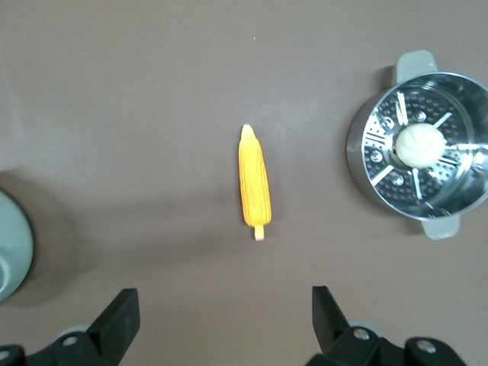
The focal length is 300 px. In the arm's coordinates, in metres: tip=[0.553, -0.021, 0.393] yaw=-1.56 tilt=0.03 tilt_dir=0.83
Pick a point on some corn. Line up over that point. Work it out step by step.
Corn: pixel (255, 191)
Spot straight below the gripper: (242, 198)
Gap right in the picture ≈ 0.022 m
Gap up in the picture ≈ 0.015 m
Picture right, in the arm's axes = (cos(yaw), sin(yaw)) = (cos(-1.56), sin(-1.56)) = (0.011, -1.000)
Picture up, in the arm's axes = (-sin(yaw), cos(yaw)) = (1.000, 0.011)
Move = gap right × picture right + gap up × picture up = 0.022 × (0.011, -1.000) + 0.015 × (1.000, 0.011) = (0.015, -0.022) m
Target = tip + move = (0.553, -0.021) + (0.015, -0.022) = (0.568, -0.043) m
Distance to move = √(0.015² + (-0.022)²) = 0.027 m
Already lined up (within 0.02 m)? 0.027 ≥ 0.02, so no
